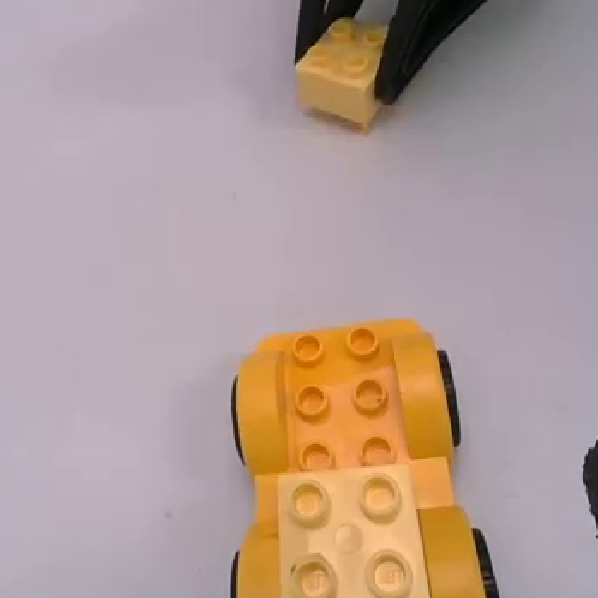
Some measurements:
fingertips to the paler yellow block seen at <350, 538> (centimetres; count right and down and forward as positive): [1.9, 5.7, 3.1]
